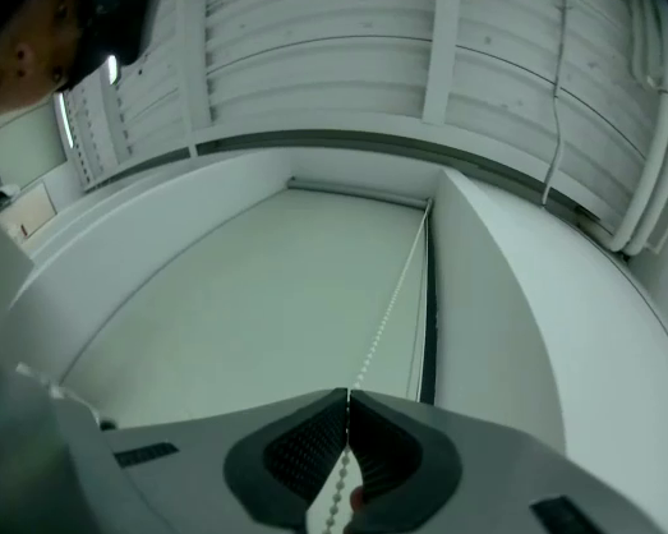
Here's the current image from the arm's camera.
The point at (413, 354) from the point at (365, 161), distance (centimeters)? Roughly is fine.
About 90 centimeters
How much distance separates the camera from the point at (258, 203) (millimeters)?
About 855 millimeters
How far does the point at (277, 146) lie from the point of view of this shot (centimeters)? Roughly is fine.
About 127 centimeters
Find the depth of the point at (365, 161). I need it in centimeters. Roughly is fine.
About 90 centimeters
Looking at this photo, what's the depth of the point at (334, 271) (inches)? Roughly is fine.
About 19 inches
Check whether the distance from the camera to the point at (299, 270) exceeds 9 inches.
Yes
